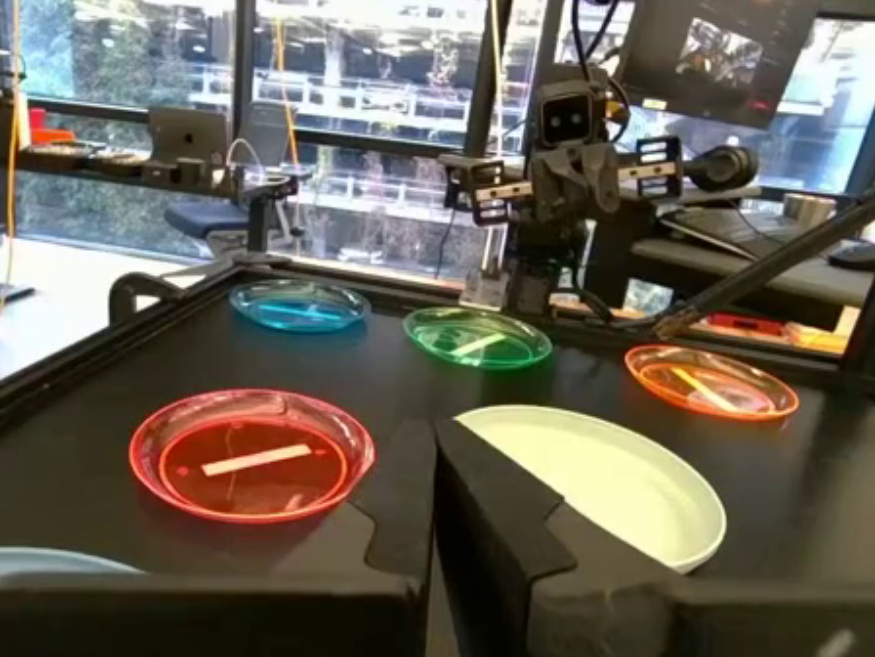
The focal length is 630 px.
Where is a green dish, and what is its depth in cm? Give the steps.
Position in the image: (477, 337)
Edges: (403, 328), (552, 349)
Size in the image = sqrt((552 - 403)**2 + (349 - 328)**2) = 150 px
Actual size ~ 15.5 cm
Distance = focal length * actual size / size in the image = 630 * 15.5 / 150 = 65.1 cm
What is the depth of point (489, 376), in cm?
60.5
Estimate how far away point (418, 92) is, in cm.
311.4
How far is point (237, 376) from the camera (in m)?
0.546
